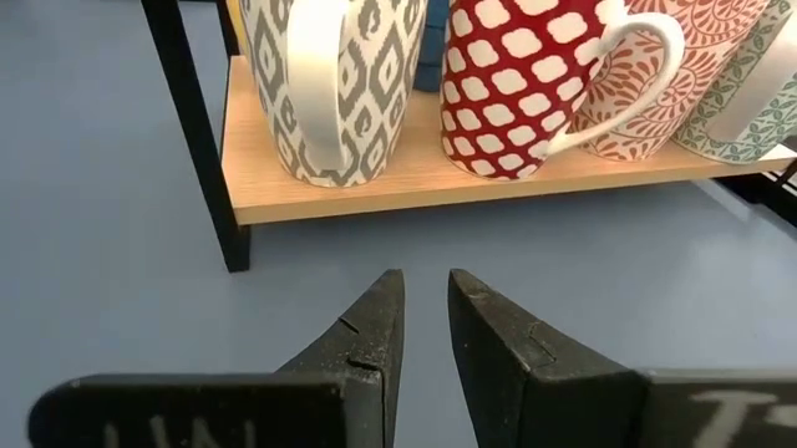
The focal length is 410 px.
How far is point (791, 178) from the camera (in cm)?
30.0
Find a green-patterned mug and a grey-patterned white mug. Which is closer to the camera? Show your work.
Green-patterned mug: at (742, 118), depth ≈ 24.4 cm
Grey-patterned white mug: at (333, 47), depth ≈ 14.5 cm
Comparison: 14.5 < 24.4
Answer: grey-patterned white mug
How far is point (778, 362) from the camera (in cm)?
21.3
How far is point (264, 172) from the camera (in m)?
0.222
